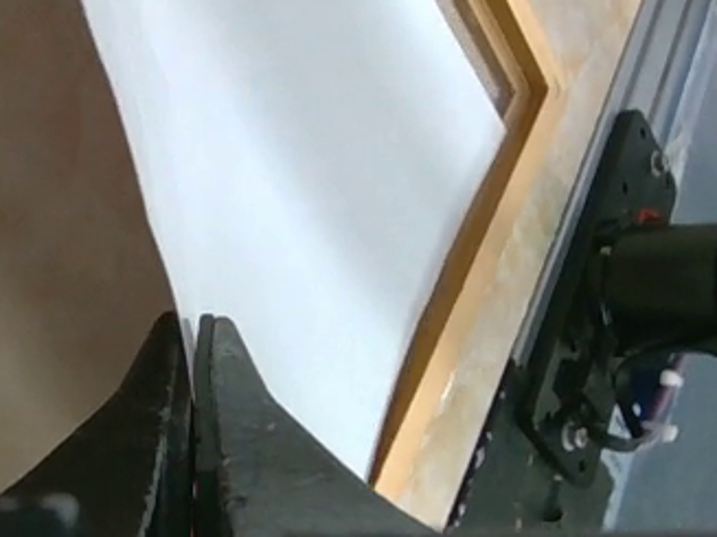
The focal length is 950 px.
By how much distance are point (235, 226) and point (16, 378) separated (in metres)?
0.087

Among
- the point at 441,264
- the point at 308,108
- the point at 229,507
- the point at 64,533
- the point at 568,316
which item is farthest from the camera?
the point at 568,316

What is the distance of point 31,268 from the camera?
0.792ft

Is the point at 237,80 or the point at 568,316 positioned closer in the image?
the point at 237,80

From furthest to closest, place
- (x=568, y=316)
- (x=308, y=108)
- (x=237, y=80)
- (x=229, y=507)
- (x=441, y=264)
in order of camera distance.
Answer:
(x=568, y=316) > (x=441, y=264) > (x=308, y=108) > (x=237, y=80) > (x=229, y=507)

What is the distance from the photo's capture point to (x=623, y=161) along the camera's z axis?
52.1cm

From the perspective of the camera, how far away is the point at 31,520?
0.032 metres

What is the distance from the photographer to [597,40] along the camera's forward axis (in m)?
0.523

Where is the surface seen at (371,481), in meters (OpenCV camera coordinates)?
(0.003, 0.074, 0.340)

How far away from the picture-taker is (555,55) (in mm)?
483

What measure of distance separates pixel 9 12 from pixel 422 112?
0.602ft

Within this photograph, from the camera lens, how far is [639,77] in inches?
22.06

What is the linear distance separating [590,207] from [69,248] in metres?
0.315

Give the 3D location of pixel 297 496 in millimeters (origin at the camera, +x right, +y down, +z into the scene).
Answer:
(-5, 19, 80)

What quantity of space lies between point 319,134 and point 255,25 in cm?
4.6

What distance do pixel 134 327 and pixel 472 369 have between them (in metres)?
0.187

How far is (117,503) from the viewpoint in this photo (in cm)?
7.5

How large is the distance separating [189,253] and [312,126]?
72 millimetres

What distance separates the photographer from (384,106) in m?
0.358

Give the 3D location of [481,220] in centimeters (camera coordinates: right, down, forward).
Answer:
(4.9, -2.0, 40.4)

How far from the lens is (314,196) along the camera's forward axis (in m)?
0.325

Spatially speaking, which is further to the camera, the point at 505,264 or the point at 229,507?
the point at 505,264

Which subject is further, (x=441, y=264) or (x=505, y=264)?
(x=505, y=264)
